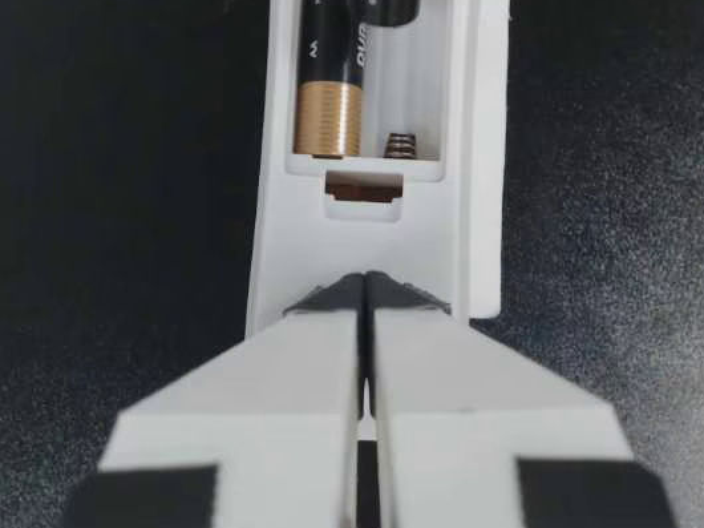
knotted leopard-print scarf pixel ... No knotted leopard-print scarf in view.
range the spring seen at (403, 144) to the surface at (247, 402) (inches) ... 4.0
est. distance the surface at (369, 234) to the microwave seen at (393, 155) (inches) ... Not in view.
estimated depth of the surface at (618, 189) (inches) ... 7.4
